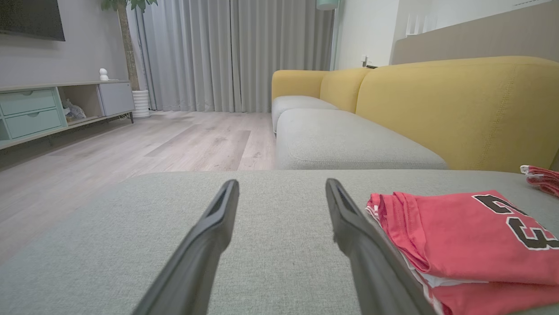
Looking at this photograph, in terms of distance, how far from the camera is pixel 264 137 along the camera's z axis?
221.2cm

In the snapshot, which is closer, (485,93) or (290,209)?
(290,209)

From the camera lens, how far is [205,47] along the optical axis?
3.39 m

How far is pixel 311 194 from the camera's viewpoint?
0.37m

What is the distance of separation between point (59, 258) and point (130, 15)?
4.06 m

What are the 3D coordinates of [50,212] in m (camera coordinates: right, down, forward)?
(-1.011, 0.241, 0.910)

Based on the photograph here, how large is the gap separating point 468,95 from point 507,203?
0.61 metres

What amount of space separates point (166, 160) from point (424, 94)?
5.107 ft

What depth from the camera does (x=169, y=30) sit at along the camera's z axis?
3300 mm

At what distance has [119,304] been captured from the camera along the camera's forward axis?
7.34 inches

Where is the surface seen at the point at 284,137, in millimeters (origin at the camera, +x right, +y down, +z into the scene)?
(21, -91, 984)

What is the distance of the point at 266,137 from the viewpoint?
221.4cm

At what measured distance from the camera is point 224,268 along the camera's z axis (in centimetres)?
22.5

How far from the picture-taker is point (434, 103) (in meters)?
0.86

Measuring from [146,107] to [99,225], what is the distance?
3.20 metres

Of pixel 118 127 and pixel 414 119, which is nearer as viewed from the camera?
pixel 414 119

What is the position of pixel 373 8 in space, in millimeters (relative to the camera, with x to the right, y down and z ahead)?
(884, -1396, 2064)

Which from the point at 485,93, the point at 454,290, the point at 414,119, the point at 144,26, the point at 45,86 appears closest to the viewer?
the point at 454,290

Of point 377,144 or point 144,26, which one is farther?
point 144,26

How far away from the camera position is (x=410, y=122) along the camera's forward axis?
1.00 meters

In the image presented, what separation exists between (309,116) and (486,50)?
0.86 metres

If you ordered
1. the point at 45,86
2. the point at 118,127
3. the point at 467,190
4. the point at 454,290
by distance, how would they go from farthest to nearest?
the point at 118,127 → the point at 45,86 → the point at 467,190 → the point at 454,290

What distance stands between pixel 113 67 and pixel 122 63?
0.21m
